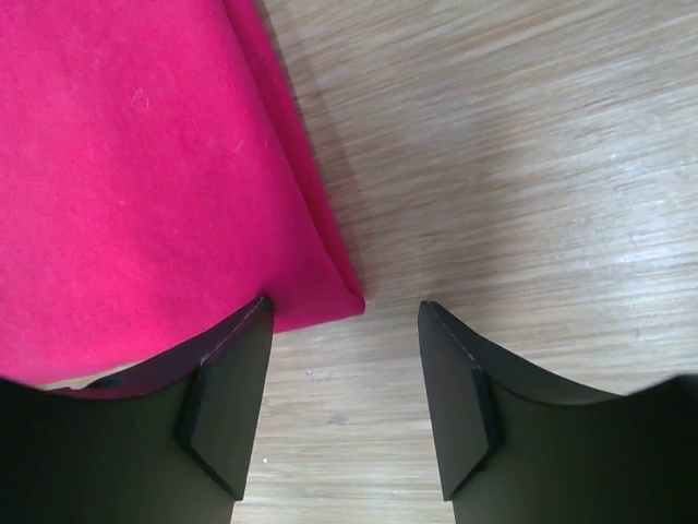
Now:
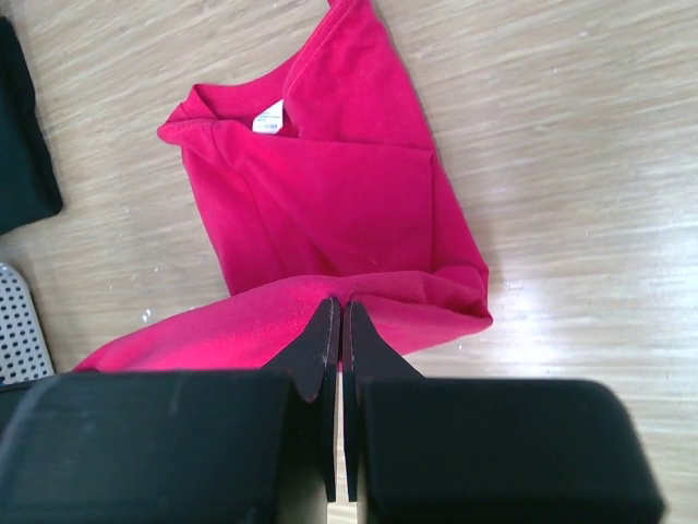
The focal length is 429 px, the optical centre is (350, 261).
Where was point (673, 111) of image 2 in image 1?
[527, 51]
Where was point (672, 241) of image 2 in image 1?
[551, 298]
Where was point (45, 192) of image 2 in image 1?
out of view
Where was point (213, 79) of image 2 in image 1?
out of view
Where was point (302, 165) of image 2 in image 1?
out of view
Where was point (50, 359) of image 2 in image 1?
out of view
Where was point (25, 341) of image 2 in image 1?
out of view
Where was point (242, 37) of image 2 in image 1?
out of view
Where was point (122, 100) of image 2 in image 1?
out of view
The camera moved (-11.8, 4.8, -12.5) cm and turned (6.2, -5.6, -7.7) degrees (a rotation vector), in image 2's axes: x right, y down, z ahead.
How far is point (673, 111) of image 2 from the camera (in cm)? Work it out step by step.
Match in image 1: (527, 51)
Lens distortion: small
Corrected for the turn = (527, 51) rotated by (-6.2, 5.6, 7.7) degrees = (593, 125)
Parallax in x = 593 − 673 = -80 px
Pixels from centre = 593 − 350 = 243 px
Depth = (focal length × move right − pixels from centre × move ahead) / parallax = (429 × (-11.8) − 243 × (-12.5)) / (-80) = (-5062.2 − (-3037.5)) / (-80) = -2024.7 / (-80) = 25.3 cm
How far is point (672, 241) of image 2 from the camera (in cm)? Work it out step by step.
Match in image 1: (551, 298)
Lens distortion: small
Corrected for the turn = (551, 298) rotated by (-6.2, 5.6, 7.7) degrees = (599, 380)
Parallax in y = 380 − 241 = 139 px
Pixels from centre = 380 − 261 = 119 px
Depth = (focal length × move down − pixels from centre × move ahead) / parallax = (429 × 4.8 − 119 × (-12.5)) / 139 = (2059.2 − (-1487.5)) / 139 = 3546.7 / 139 = 25.5 cm
